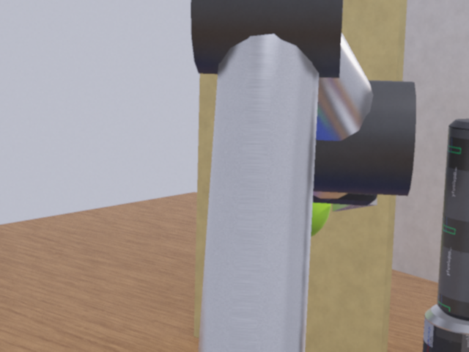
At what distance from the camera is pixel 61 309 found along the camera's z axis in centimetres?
368.4

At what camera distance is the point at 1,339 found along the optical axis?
3274mm

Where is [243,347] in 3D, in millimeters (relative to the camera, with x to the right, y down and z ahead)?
(5, 91, 441)

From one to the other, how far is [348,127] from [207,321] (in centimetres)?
16.1

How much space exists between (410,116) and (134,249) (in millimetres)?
4373

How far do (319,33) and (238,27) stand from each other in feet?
0.15

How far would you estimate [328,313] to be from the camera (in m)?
2.94

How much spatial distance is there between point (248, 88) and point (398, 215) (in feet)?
13.53

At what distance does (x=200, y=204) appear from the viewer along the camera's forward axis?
10.744 ft

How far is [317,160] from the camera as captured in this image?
0.54 meters

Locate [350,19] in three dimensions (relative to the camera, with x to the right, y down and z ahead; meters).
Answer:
(0.389, -0.524, 2.775)

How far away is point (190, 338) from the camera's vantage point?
10.998ft

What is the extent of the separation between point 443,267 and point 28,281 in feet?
12.28

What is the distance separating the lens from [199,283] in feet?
10.89

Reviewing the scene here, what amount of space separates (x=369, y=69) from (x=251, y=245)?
2.37m

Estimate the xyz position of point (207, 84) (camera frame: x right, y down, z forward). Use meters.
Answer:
(-0.106, -0.352, 3.194)

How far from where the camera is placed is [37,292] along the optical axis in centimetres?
391.6

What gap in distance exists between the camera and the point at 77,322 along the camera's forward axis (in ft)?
11.52
